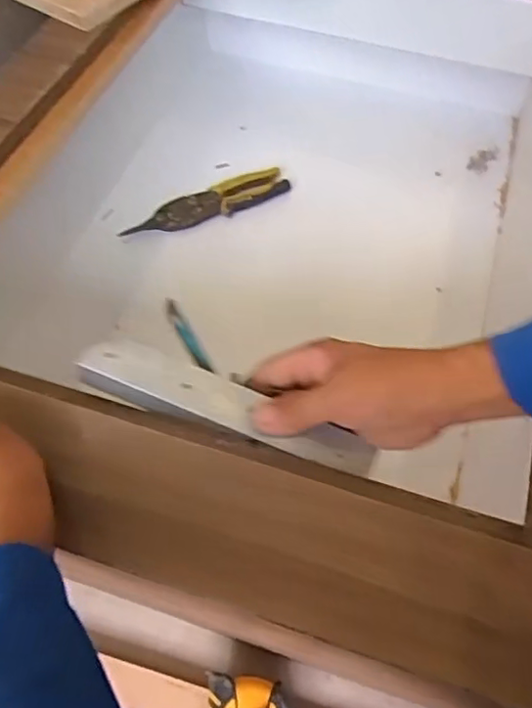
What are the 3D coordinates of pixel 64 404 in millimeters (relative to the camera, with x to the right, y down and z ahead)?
(-134, 33, 394)

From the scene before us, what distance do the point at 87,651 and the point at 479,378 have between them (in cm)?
25.7

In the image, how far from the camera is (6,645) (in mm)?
245

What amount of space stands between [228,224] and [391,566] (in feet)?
1.81

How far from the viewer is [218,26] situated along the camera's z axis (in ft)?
2.83

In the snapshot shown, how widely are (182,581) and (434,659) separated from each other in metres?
0.15

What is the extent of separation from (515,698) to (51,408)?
324mm

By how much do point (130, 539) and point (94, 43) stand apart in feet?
1.71

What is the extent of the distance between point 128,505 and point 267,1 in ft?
2.34

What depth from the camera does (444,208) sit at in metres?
0.82

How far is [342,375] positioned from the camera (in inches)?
14.72

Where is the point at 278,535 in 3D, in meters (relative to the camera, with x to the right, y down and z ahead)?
(0.008, 0.110, 0.355)

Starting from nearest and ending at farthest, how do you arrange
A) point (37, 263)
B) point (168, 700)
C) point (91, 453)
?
1. point (91, 453)
2. point (168, 700)
3. point (37, 263)

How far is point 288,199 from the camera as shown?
2.626ft

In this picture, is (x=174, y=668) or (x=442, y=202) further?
(x=442, y=202)

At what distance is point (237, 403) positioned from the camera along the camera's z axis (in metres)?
0.40

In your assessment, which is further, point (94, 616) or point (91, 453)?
point (94, 616)

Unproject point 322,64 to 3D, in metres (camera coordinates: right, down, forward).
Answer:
(0.088, -0.454, 0.886)

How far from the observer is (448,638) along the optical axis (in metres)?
0.32

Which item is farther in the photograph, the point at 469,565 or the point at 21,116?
the point at 21,116

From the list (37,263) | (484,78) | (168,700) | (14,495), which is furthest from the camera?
(484,78)

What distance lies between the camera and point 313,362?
40.9 cm

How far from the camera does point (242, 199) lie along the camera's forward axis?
0.78 meters
